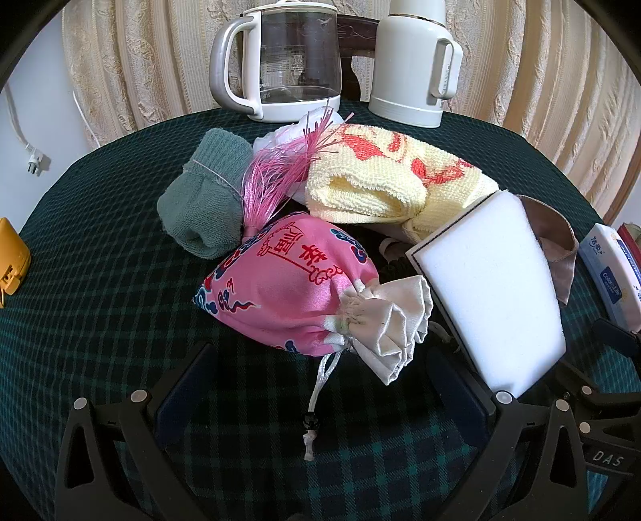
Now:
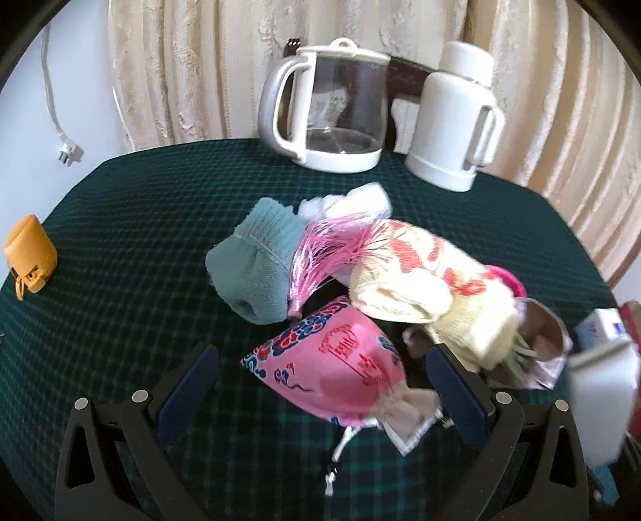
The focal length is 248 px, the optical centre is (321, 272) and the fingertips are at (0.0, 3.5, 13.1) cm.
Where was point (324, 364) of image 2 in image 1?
[262, 267]
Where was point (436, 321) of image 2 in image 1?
[413, 218]
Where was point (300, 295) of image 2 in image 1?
[255, 221]
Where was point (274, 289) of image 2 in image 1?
[222, 213]
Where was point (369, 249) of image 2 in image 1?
[318, 147]
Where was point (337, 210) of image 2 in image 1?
[289, 135]
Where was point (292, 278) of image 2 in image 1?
[243, 202]
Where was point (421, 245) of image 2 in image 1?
[379, 138]
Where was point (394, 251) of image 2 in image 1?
[347, 143]
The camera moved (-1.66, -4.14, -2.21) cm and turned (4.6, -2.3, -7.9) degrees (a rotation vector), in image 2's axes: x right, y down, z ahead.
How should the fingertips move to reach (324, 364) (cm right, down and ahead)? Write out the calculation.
In image 1: (262, 267)
Lens distortion: small
Corrected for the turn = (262, 267) rotated by (-4.6, 2.3, 7.9) degrees = (272, 280)
Parallax in y = 280 - 364 = -84 px
Pixels from centre = 280 - 272 = 8 px
Depth = (focal length * move down - pixels from centre * move ahead) / parallax = (248 * (-4.14) - 8 * (-2.21)) / (-84) = (-1026.72 - (-17.68)) / (-84) = -1009.04 / (-84) = 12.0 cm
Right of the camera: about 0.2 cm
Down from the camera: about 4.7 cm
From the fingertips = (right, down, depth) - fingertips = (0.2, 4.7, 12.0) - (0.0, 3.5, 13.1) = (0.2, 1.2, -1.1) cm
Between the fingers? yes
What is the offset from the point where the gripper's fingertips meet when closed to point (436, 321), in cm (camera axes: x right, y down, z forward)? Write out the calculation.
In image 1: (413, 218)
Lens distortion: too large to triangulate
Depth by eye: about 14.0 cm
Right of the camera: about 7.1 cm
Down from the camera: about 3.1 cm
From the fingertips = (right, down, depth) - fingertips = (7.1, 3.1, 14.0) - (0.0, 3.5, 13.1) = (7.1, -0.4, 0.9) cm
Between the fingers? no
